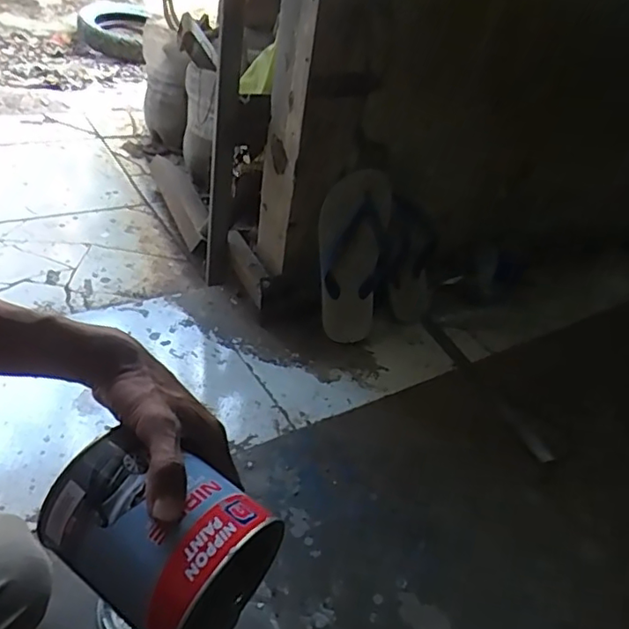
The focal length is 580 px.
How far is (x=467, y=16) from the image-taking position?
0.806m

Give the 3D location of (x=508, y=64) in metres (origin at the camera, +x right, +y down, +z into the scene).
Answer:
(0.328, -0.422, 0.980)

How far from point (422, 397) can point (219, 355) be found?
0.312 m

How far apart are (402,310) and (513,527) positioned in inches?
15.82

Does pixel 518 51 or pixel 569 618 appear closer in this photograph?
pixel 569 618

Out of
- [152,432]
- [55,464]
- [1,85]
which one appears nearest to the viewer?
[152,432]

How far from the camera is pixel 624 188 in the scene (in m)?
1.355

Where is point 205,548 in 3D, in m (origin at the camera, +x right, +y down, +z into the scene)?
(-0.065, 0.140, 0.349)

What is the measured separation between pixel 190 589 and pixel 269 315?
61.9 centimetres

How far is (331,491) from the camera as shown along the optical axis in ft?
2.351

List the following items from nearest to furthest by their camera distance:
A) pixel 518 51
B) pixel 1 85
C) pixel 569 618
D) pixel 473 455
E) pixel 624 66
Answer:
pixel 569 618 → pixel 473 455 → pixel 518 51 → pixel 624 66 → pixel 1 85

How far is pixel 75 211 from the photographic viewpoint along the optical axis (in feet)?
4.058

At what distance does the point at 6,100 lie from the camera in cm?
173.7

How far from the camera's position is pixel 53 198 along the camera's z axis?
1.258 metres

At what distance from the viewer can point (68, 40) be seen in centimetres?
221.7

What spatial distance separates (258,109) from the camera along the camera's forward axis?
0.896 metres

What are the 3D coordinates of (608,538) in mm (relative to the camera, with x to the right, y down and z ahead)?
(357, 273, 707)

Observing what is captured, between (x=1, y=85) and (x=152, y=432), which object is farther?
(x=1, y=85)

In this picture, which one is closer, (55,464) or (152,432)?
(152,432)

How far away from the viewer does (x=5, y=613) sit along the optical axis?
46.4 centimetres

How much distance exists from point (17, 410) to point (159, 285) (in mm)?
362

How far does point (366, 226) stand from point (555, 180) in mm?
657

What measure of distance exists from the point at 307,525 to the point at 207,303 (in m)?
0.445
